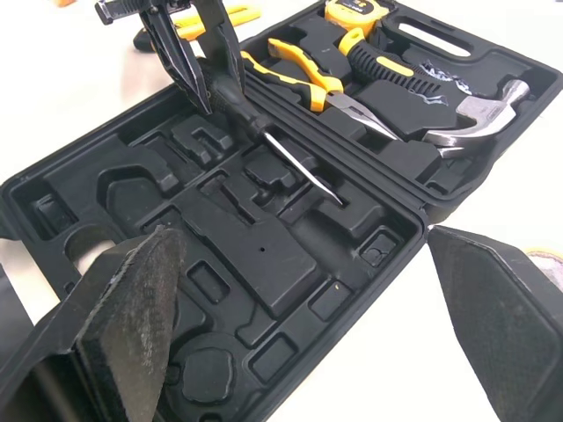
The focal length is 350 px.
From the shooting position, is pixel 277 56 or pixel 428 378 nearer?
pixel 428 378

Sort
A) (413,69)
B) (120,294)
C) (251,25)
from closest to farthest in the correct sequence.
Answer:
(120,294)
(413,69)
(251,25)

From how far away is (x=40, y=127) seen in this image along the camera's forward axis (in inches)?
11.91

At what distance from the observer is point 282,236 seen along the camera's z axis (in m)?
0.218

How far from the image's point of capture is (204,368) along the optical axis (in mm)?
178

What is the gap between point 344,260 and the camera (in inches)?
8.34

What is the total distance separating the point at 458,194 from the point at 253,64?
195 mm

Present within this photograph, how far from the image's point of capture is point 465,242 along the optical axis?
0.078 m

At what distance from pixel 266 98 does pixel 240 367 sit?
0.198 m

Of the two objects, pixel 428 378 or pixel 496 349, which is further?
pixel 428 378

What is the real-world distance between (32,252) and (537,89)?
15.21 inches

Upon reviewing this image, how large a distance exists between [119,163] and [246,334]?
0.522ft

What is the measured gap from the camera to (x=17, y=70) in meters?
0.350

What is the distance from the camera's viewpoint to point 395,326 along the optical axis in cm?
19.9

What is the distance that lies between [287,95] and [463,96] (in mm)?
140

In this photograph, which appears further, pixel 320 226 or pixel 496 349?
pixel 320 226

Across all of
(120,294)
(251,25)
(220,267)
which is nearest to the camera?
(120,294)

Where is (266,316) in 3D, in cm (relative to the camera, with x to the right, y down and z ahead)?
(-0.9, 6.0, 19.8)

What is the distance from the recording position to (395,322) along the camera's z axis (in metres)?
0.200

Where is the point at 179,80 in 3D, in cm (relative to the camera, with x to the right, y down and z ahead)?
(-7.4, -9.4, 24.4)

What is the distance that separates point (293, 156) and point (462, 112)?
13.5 cm

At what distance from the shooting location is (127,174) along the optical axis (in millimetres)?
255

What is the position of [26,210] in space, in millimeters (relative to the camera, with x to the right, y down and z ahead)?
(-173, -1, 230)
